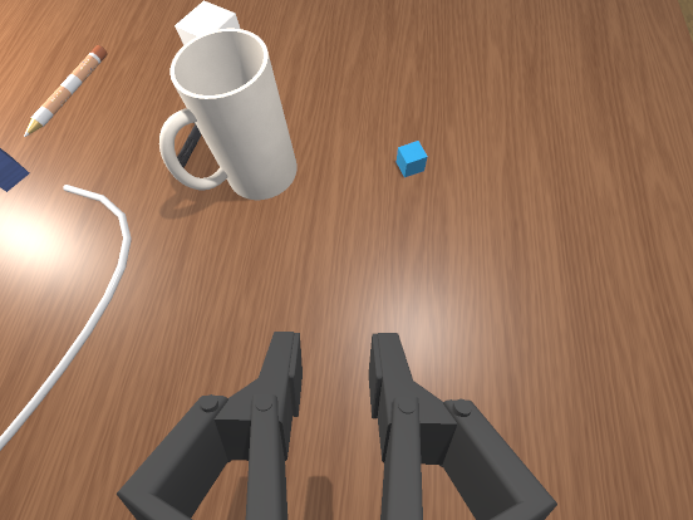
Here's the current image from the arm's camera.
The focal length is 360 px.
The range from the camera to the mug located at (231,117) is 10 inches.
Relative to the camera, the marker located at (65,89) sits at a depth of 16 inches.
Going straight from the marker located at (65,89) to the bolt located at (188,146) covers 7 inches.
The spot at (13,230) has a depth from the camera of 13 inches.
The distance between the lens and the bolt located at (188,146) is 14 inches.
The camera is separated from the block located at (411,158) by 13 inches.
In the depth comparison of the spot at (119,344) and the spot at (491,64), the closer one is the spot at (119,344).
Out of the spot at (113,260) and the spot at (215,376), closest to the camera is the spot at (215,376).
